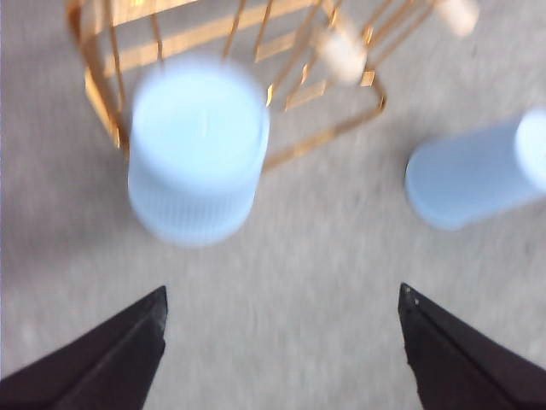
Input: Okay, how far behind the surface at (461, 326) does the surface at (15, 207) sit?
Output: by 17.4 cm
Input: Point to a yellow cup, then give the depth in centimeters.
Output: The camera can't see the yellow cup from here.
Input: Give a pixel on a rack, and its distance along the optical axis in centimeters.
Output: (333, 131), 35.0 cm
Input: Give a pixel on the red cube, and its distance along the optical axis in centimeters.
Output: There isn't a red cube in this view.
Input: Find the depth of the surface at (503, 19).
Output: The depth is 43.2 cm.
